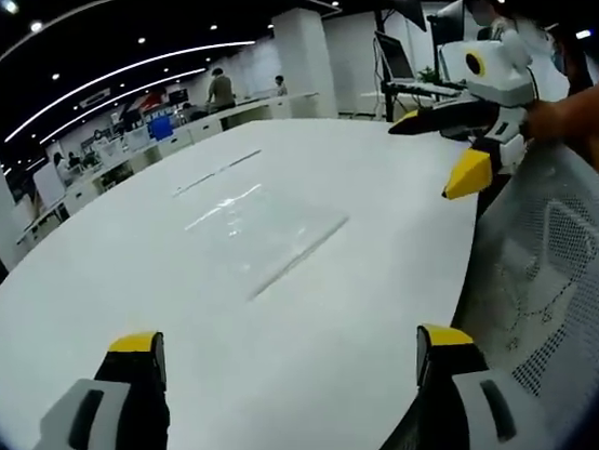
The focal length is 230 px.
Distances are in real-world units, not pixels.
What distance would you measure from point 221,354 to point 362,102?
5295 mm

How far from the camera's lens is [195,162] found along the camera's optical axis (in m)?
0.740

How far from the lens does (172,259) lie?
0.993 ft

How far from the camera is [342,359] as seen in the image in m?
0.161

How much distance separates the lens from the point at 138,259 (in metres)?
0.314

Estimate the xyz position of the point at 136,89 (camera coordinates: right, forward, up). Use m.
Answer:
(-4.663, 4.497, 3.995)

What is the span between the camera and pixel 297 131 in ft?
2.754

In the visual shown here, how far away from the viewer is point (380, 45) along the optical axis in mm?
694

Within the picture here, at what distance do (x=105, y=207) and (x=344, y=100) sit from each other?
17.118ft

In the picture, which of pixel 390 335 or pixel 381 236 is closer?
pixel 390 335

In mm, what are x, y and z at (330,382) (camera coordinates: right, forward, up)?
(26, 146, -121)

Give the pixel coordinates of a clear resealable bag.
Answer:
[265,232]

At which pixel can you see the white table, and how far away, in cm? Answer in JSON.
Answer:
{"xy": [152, 291], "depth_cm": 25.0}

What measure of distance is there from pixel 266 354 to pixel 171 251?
0.236m

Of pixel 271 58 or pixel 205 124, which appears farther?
pixel 271 58

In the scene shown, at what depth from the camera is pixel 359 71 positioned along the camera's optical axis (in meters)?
4.048

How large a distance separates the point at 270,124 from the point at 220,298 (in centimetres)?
105.6

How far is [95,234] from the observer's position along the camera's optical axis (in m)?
0.433

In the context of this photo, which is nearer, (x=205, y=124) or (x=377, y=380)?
(x=377, y=380)
